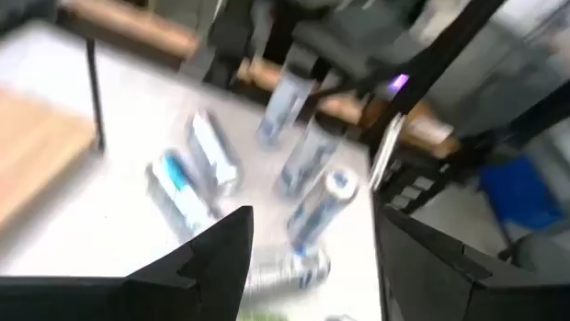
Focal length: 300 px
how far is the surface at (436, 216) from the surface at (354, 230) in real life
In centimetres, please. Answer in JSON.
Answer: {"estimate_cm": 168.7}
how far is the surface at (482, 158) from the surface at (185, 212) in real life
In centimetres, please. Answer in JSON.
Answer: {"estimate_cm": 66.6}
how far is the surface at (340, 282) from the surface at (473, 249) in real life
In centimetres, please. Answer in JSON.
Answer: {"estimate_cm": 42.1}
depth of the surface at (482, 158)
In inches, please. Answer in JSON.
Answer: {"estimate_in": 27.1}
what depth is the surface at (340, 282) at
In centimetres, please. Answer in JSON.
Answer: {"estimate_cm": 45.5}
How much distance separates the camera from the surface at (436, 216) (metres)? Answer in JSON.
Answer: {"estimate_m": 1.952}
